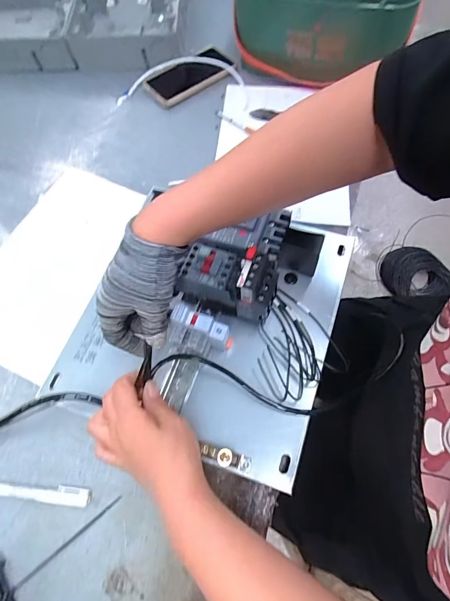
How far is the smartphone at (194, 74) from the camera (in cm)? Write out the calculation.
Edge pixels: (152, 97), (227, 56)
Real size parallel to the image plane ~ 15.6 cm
Apparent size = sqrt((227 - 152)**2 + (97 - 56)**2) = 85 px
Focal length ~ 350 px
Distance = focal length * real size / apparent size = 350 * 15.6 / 85 = 64.2 cm
